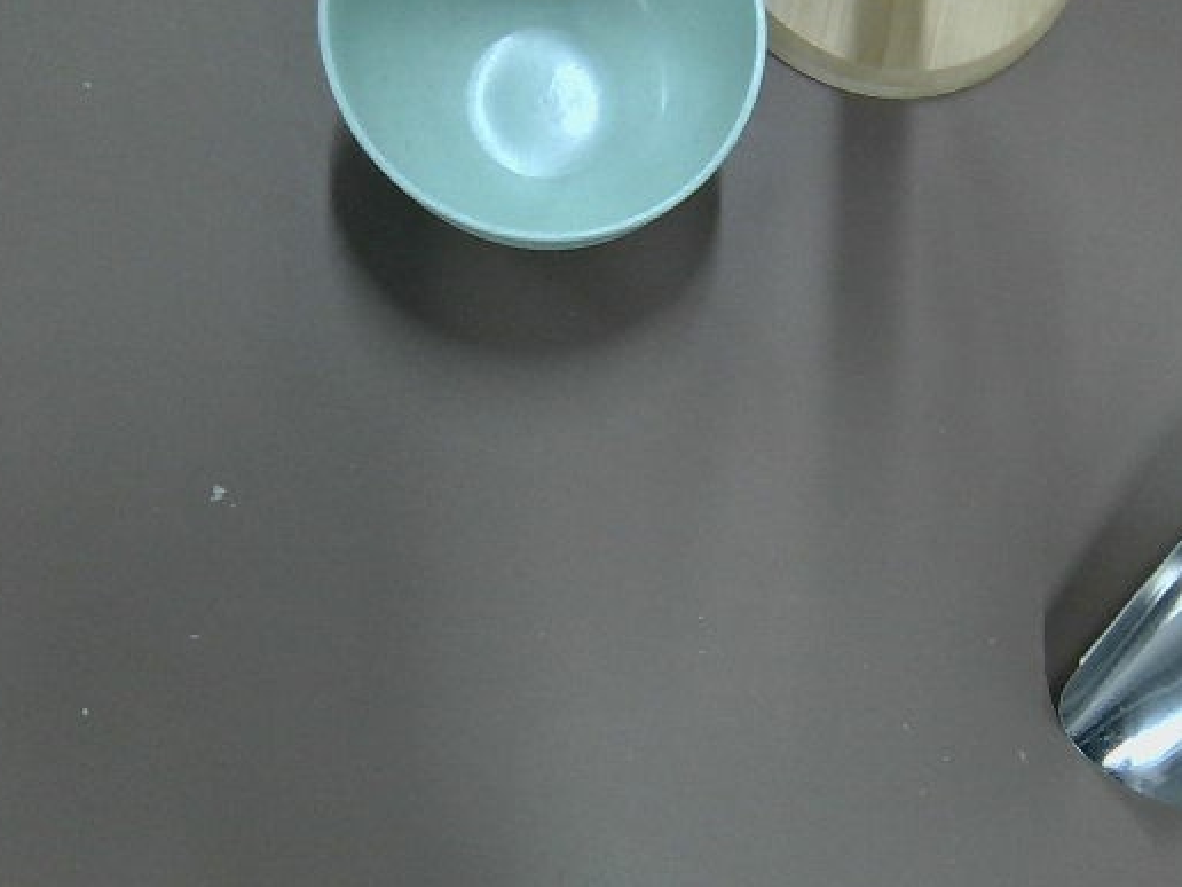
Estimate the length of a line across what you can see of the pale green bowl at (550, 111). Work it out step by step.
True size ≈ 12.2 cm
Opposite edges: (342, 111), (750, 111)
Apparent size = 750 − 342 = 408 px
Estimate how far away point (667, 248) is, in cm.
37.6
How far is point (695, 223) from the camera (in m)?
0.377
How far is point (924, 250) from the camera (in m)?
0.385
